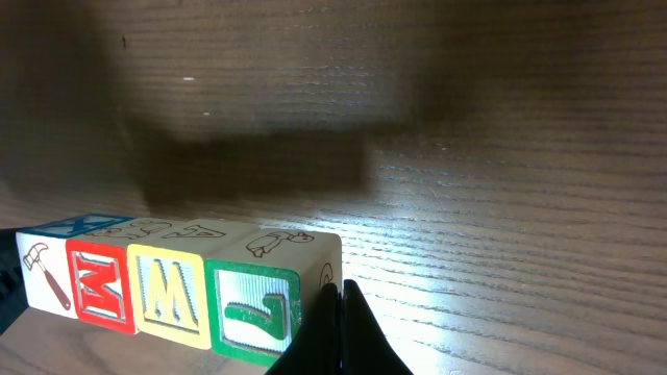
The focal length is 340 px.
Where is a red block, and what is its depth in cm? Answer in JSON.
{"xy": [96, 259], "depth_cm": 11.0}
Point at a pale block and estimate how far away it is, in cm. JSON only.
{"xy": [269, 272], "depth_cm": 8.5}
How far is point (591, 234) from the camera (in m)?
0.128
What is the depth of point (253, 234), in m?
0.109
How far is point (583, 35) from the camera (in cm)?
11.4
